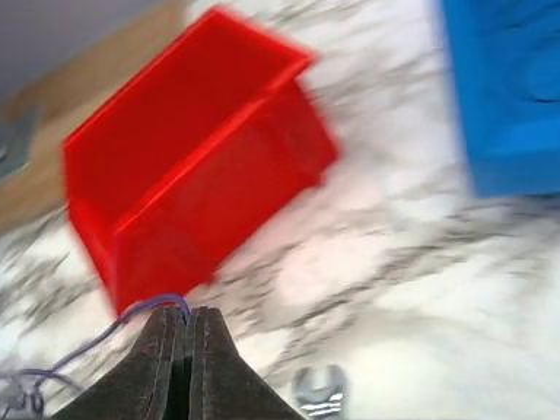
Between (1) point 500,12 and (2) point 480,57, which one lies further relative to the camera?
(1) point 500,12

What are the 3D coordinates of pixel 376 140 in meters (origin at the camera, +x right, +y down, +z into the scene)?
(0.058, -0.041, 0.360)

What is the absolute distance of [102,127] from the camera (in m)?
0.377

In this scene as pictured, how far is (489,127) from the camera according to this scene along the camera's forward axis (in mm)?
251

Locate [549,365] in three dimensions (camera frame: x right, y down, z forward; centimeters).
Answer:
(11.0, 6.4, 24.3)

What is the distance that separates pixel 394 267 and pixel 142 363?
0.219 m

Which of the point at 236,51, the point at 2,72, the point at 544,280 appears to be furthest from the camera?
the point at 2,72

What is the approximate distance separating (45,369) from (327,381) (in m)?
0.205

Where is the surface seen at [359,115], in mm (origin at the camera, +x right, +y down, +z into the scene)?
(50, -60, 380)

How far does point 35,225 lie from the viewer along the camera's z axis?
1.562ft

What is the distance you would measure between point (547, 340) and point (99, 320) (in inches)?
10.41

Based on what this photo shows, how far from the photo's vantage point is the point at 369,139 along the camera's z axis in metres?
0.364

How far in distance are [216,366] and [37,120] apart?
1.745 ft

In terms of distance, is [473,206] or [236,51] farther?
[236,51]

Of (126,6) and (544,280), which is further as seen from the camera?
(126,6)

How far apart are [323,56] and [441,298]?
0.733 feet

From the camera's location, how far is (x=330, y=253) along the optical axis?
12.80 inches

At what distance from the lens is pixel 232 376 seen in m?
0.094

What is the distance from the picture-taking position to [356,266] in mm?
313

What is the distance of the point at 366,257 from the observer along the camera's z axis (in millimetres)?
313

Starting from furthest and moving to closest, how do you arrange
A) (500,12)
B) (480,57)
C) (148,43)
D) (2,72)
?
(2,72), (148,43), (500,12), (480,57)

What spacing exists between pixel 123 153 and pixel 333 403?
0.224m

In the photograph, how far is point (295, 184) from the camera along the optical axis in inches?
13.85
